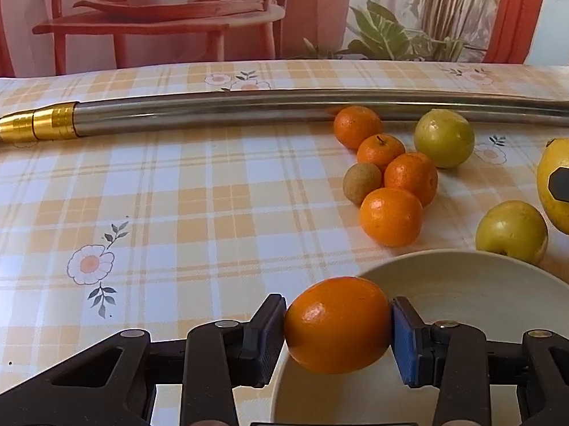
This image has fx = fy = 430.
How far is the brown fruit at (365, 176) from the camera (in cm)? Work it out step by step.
Real span ≈ 2.8 cm
Edge pixels: (345, 196), (377, 166)
Span in pixels = √((377 − 345)² + (196 − 166)²) = 44 px
Depth = focal length × real span / span in pixels = 430 × 2.8 / 44 = 27.4 cm
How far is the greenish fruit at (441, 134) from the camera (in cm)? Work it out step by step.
Real span ≈ 4.7 cm
Edge pixels: (421, 118), (468, 157)
Span in pixels = √((468 − 421)² + (157 − 118)²) = 61 px
Depth = focal length × real span / span in pixels = 430 × 4.7 / 61 = 33.1 cm
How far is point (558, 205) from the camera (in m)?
0.221
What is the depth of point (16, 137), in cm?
28.8
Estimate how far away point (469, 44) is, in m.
0.763
